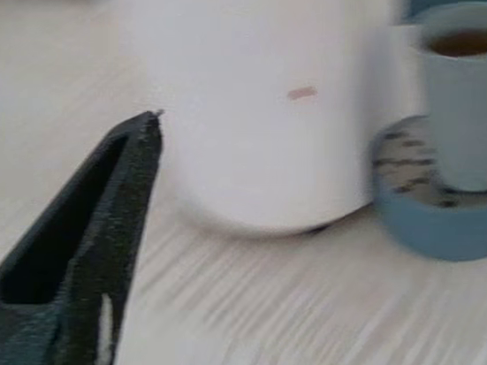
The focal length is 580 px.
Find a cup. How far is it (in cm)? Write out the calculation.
Pixel: (475, 38)
Endpoints: (474, 192), (481, 3)
Apparent size = sqrt((481 - 474)^2 + (192 - 3)^2) = 189 px
Actual size: about 13.3 cm
Distance = focal length * actual size / apparent size = 580 * 13.3 / 189 = 40.8 cm
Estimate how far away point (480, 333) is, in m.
0.386
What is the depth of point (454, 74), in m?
0.366
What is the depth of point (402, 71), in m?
0.451
